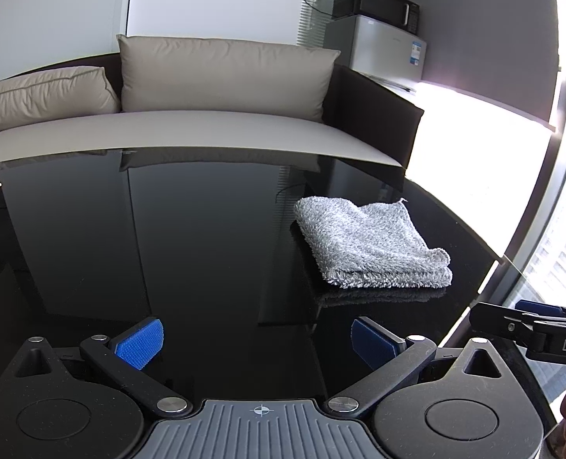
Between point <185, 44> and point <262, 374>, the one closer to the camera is point <262, 374>.
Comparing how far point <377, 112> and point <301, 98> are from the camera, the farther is point <301, 98>.
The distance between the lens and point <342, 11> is 1.395 m.
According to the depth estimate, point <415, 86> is 1.457 m from the camera.
